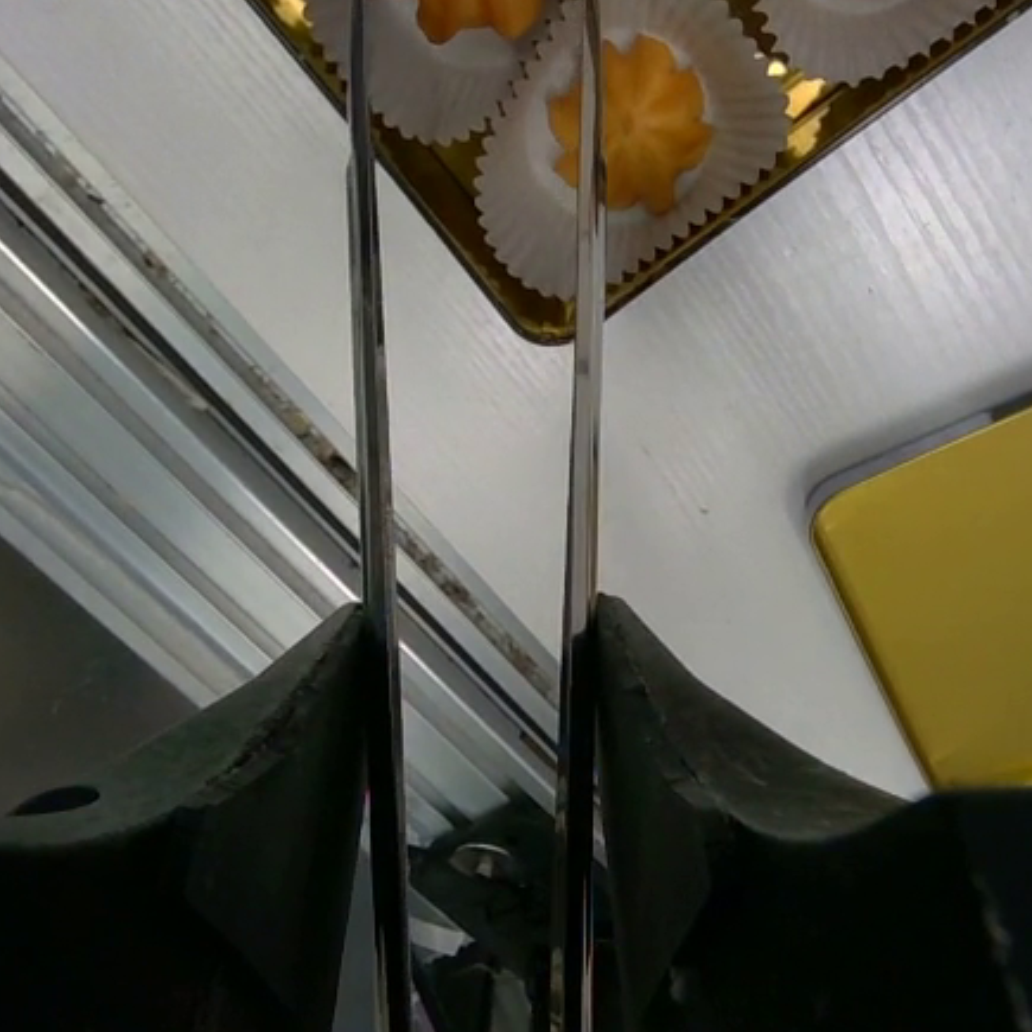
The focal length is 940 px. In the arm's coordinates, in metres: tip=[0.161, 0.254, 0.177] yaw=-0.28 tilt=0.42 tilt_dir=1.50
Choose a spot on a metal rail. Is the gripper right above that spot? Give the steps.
Metal rail: at (41, 278)
Going straight down, the gripper lands at: (544, 339)
Offset right in the image: about -0.159 m
Offset up in the image: about 0.017 m
Image right, in the arm's axes = (cos(yaw), sin(yaw)) = (cos(-0.28), sin(-0.28)) = (0.961, -0.276)
Image up, in the arm's axes = (-sin(yaw), cos(yaw)) = (0.276, 0.961)
Move = offset right * image right + offset up * image up = -0.159 * (0.961, -0.276) + 0.017 * (0.276, 0.961) = (-0.148, 0.060) m
New position = tip + move = (0.161, 0.254) + (-0.148, 0.060) = (0.013, 0.314) m
Distance to move = sqrt((-0.148)^2 + 0.060^2) = 0.160 m
Lined up (within 0.02 m)? 0.160 >= 0.02, so no
